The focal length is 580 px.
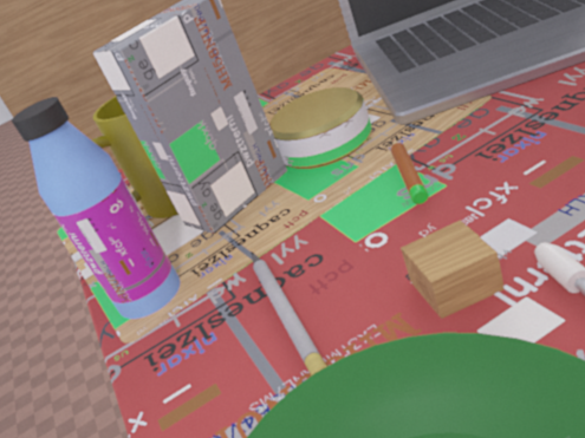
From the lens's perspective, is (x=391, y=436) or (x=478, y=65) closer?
(x=391, y=436)

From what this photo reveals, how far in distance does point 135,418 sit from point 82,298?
1.74 meters

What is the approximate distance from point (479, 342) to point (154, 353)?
198 mm

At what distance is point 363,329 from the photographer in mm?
319

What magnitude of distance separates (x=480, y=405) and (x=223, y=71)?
0.29 m

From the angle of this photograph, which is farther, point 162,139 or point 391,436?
point 162,139

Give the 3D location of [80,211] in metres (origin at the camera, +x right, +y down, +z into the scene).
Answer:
(-0.128, -0.004, 0.347)

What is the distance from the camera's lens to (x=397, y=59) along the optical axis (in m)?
0.58

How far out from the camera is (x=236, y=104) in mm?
446

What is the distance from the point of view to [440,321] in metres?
0.31

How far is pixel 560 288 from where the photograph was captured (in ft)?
0.98

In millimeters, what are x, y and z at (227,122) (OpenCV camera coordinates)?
(-50, -74, 443)

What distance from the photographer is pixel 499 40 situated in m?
0.54

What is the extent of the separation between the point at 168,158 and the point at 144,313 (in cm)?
11.3

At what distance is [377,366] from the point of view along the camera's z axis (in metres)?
0.27

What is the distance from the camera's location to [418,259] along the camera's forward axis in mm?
310
